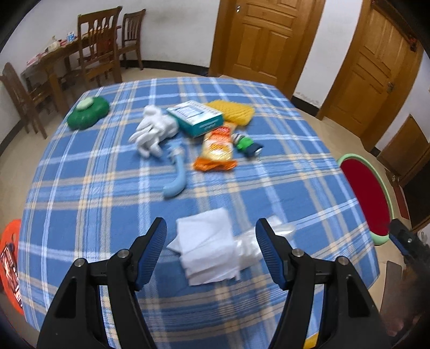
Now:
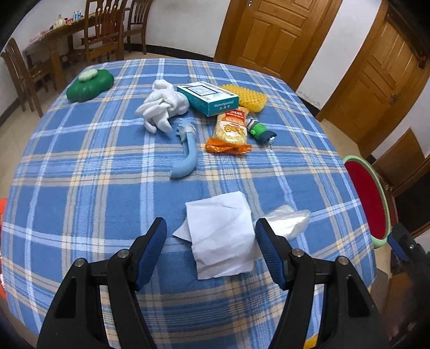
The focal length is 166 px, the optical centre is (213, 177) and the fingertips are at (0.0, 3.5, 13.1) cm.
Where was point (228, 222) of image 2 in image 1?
[211, 235]
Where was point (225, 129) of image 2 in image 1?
[211, 148]
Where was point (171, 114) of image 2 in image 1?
[161, 138]
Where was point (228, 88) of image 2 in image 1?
[215, 105]
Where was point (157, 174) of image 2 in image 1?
[153, 195]
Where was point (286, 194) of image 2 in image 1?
[274, 203]
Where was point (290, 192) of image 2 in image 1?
[278, 200]
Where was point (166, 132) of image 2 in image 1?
[158, 156]
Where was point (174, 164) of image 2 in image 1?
[165, 185]
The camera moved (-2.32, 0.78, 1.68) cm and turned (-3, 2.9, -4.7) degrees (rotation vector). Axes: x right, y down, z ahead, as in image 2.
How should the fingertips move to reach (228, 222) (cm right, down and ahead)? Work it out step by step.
Same point in image 1: (211, 235)
Lens distortion: small
Without the rotation = (211, 235) rotated by (3, -2.9, 4.7) degrees = (198, 225)
Shift in x = 198 - 228 = -30 px
Pixels from centre = 198 - 213 = -15 px
Depth = (focal length * move right - pixels from centre * move ahead) / shift = (166 * (-2.32) - (-15) * 1.68) / (-30) = (-385.12 - (-25.2)) / (-30) = -359.92 / (-30) = 12.0 cm
Right of the camera = (x - centre x) * depth / focal length = (228 - 213) * 12.0 / 166 = 1.1 cm
Down from the camera = (y - centre y) * depth / focal length = (222 - 177) * 12.0 / 166 = 3.3 cm
From the fingertips = (right, down, depth) - fingertips = (1.1, 3.3, 12.0) - (0.0, 3.5, 13.1) = (1.1, -0.2, -1.1) cm
Would closing now pinch that exact spot? yes
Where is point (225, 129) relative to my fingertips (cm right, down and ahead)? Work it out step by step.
Same point in image 1: (211, 148)
Lens distortion: small
Without the rotation = (211, 148) rotated by (3, -2.9, 4.7) degrees = (205, 138)
Shift in x = 205 - 225 = -20 px
Pixels from centre = 205 - 213 = -8 px
Depth = (focal length * move right - pixels from centre * move ahead) / shift = (166 * (-2.32) - (-8) * 1.68) / (-20) = (-385.12 - (-13.44)) / (-20) = -371.68 / (-20) = 18.6 cm
Right of the camera: about 1.5 cm
Down from the camera: about -5.6 cm
From the fingertips = (right, down, depth) - fingertips = (1.5, -5.6, 18.6) - (0.0, 3.5, 13.1) = (1.5, -9.1, 5.5) cm
Would closing now pinch that exact spot? no
